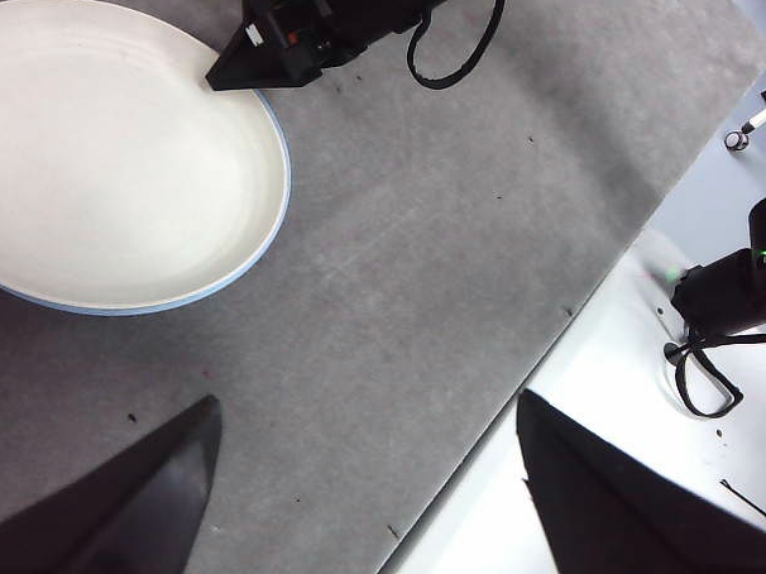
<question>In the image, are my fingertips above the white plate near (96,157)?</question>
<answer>No.</answer>
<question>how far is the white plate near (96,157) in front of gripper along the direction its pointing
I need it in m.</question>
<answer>0.231 metres along the approach axis.</answer>
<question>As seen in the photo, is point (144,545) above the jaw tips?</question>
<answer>No.</answer>
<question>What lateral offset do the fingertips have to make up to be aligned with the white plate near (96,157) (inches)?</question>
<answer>For the white plate near (96,157): 6.3 inches left.</answer>
